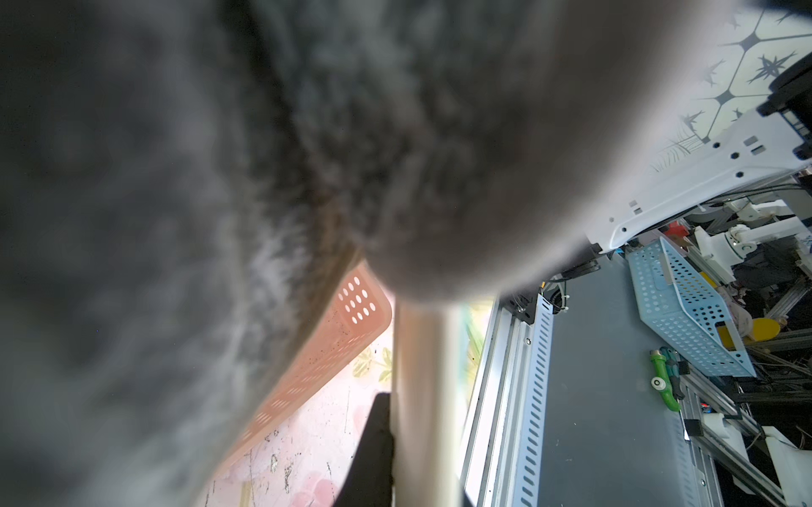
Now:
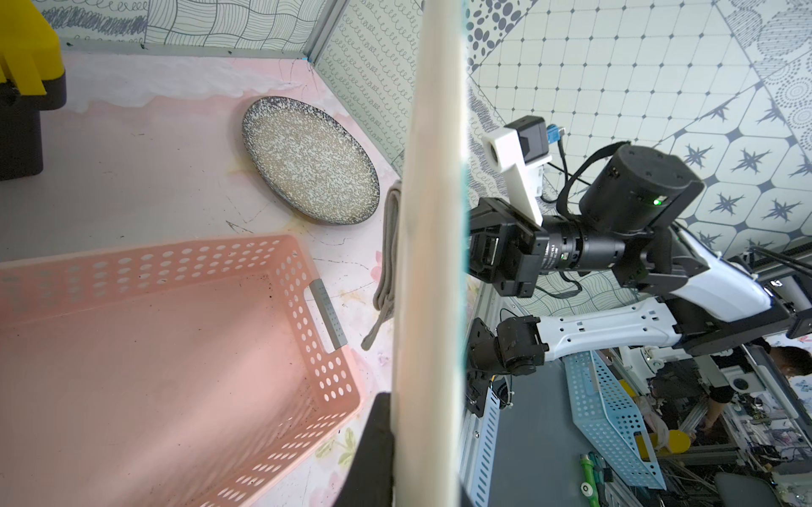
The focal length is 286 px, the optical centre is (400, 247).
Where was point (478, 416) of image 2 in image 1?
[529, 323]
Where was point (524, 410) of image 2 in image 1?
[582, 313]
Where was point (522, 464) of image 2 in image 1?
[582, 365]
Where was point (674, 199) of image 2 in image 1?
moved
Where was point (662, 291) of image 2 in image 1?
moved
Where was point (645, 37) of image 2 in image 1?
out of view
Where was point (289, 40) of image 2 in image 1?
out of view
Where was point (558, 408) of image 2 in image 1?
[622, 307]
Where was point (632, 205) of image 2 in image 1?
moved
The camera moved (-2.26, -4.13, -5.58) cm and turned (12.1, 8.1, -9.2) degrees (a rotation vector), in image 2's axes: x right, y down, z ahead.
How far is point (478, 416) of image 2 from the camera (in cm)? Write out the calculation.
Same point in image 1: (529, 323)
Lens distortion: small, but non-square pixels can throw off triangulation
Estimated depth ≈ 51.6 cm
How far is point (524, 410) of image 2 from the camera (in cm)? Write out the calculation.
Same point in image 1: (582, 313)
Lens distortion: small, but non-square pixels can throw off triangulation
Estimated depth ≈ 62.6 cm
